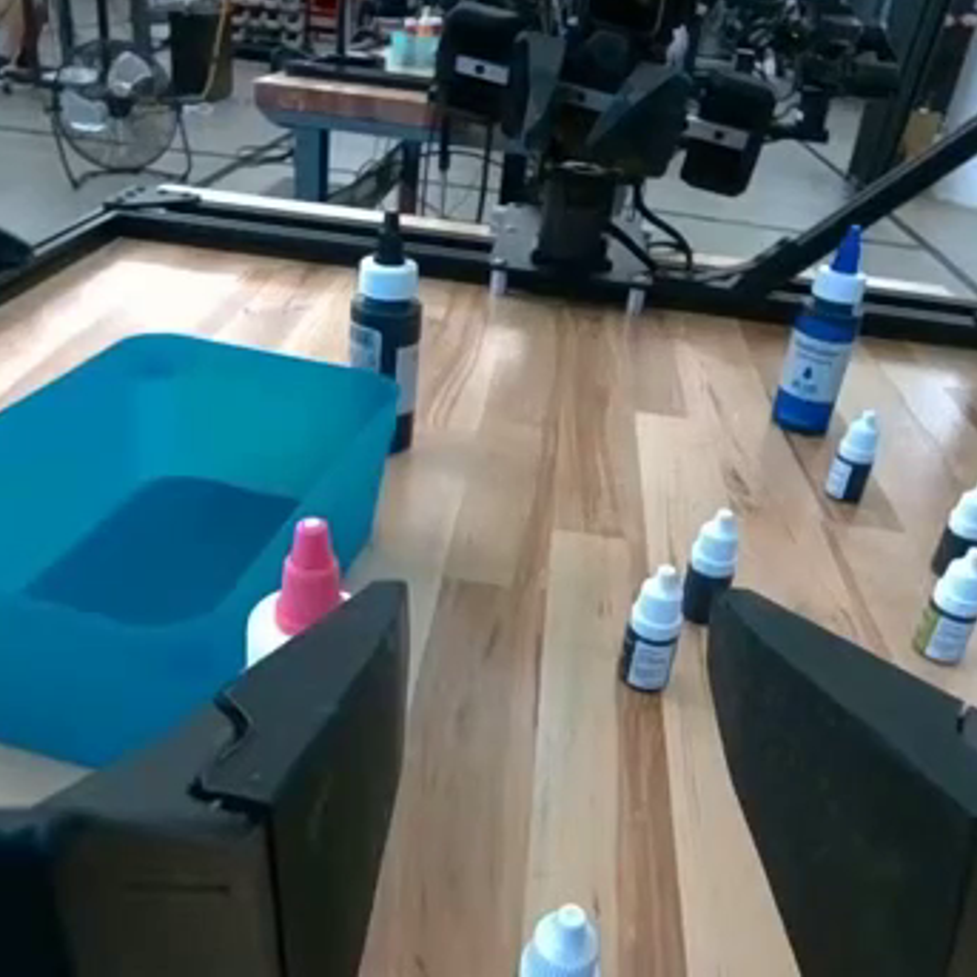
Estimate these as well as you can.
Question: Is the gripper going to be short of the teal box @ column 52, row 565 even after moving 40 centimeters in the direction it points? (Y/N)
Answer: N

Question: What's the sideways correction so the jaws line up with the red cap? Reply in plain English.
Answer: I'd say 4.9 centimeters to the left.

Question: Tell me how much farther the gripper must advance to line up with the red cap. Reply in plain English.
Answer: 7.9 centimeters in the pointing direction.

Question: How far is the teal box laterally from where the fingertips are? Reply in plain English.
Answer: That's 18.5 centimeters to the left.

